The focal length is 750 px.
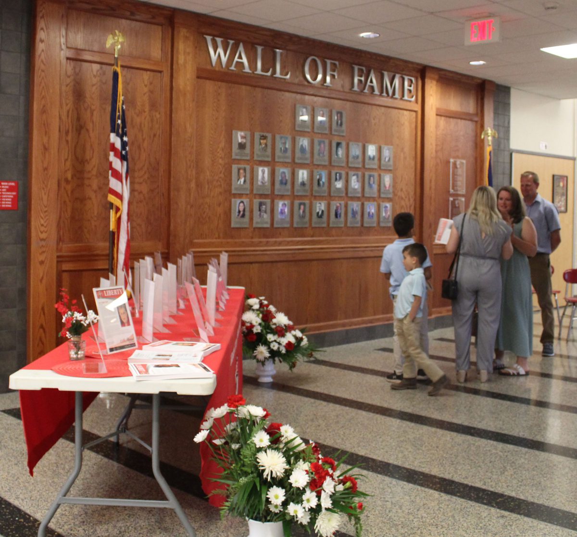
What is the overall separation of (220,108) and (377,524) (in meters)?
4.68

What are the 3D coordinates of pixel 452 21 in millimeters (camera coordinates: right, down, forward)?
(1526, -2298, 6969)

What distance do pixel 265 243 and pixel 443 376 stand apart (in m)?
2.51

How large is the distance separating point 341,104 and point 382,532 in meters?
5.76

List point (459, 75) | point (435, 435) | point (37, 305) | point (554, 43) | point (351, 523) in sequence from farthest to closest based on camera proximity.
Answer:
point (459, 75), point (554, 43), point (37, 305), point (435, 435), point (351, 523)

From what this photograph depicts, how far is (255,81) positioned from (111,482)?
4.58m

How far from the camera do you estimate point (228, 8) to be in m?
6.53

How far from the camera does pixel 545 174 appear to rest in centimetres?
1151

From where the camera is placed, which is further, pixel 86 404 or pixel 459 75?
pixel 459 75

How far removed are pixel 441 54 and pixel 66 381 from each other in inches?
262

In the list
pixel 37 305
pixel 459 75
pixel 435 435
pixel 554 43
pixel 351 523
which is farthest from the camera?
pixel 459 75

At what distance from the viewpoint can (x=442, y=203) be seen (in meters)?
9.68

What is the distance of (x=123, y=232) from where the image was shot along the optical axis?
579 cm

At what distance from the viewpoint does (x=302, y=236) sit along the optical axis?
26.1 feet

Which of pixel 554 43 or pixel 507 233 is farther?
pixel 554 43

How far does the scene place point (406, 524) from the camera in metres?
3.42

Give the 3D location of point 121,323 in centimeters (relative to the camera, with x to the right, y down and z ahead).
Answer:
(-78, 26, 351)

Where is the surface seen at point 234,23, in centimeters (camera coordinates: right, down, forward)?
(-51, -230, 702)

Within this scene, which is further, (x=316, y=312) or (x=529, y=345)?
(x=316, y=312)

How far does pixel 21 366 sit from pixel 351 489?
12.7 ft

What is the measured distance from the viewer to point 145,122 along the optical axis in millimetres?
6523

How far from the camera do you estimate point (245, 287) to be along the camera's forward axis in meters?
7.42

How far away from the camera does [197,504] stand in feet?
11.9
